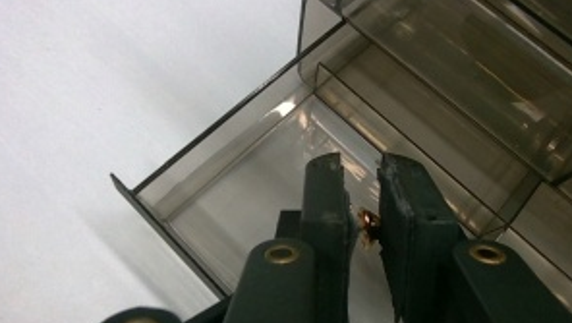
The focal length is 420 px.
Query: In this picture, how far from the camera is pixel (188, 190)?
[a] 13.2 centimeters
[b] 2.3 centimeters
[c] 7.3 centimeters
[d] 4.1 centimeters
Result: a
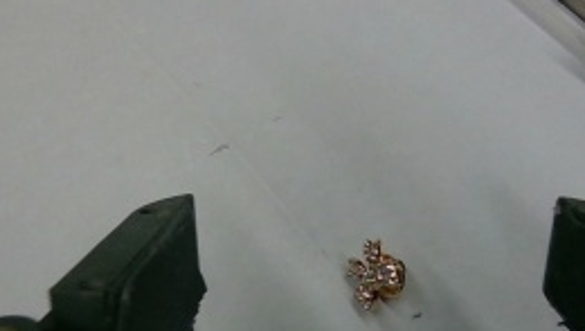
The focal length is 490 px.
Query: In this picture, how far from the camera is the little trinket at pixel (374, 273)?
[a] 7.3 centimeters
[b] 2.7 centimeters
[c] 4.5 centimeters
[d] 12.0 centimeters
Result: d
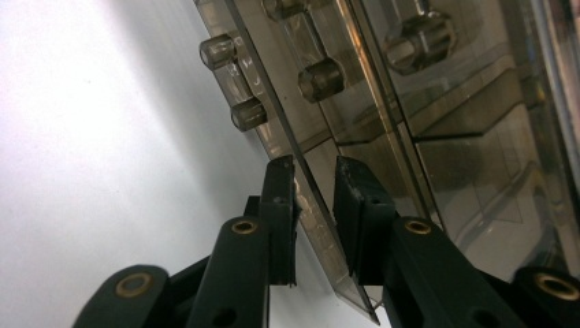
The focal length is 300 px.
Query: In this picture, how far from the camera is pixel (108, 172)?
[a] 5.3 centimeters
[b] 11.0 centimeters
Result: b
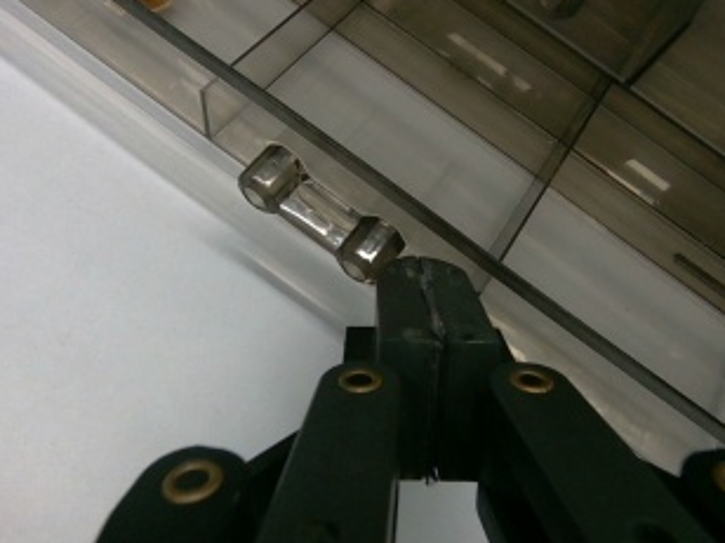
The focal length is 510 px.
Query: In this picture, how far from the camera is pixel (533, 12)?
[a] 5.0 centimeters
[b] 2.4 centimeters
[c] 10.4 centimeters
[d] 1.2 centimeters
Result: c
